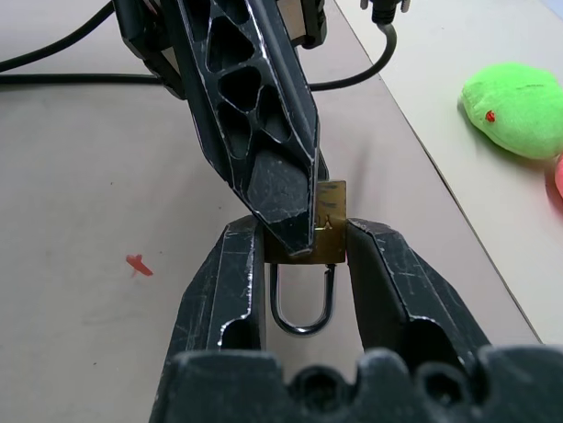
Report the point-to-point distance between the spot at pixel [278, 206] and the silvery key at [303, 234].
The camera can't see the silvery key from here.

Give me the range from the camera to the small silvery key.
I can't answer that: there isn't a small silvery key in the photo.

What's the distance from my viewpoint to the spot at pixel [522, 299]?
21.8 cm.

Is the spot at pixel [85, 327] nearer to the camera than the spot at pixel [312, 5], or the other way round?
The spot at pixel [312, 5].

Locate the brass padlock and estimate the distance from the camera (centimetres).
[332, 225], 9.4 cm

